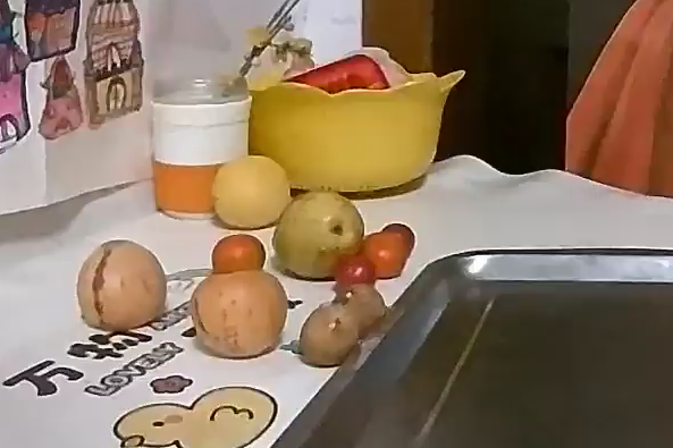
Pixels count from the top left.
| the large yellow-green fruit @ (318, 231) depth (from camera) | 0.497 meters |
| lens-to-yellow ball-shaped fruit @ (249, 185) distance | 0.623 meters |
| the large yellow-green fruit @ (318, 231)_width | 0.049 meters |
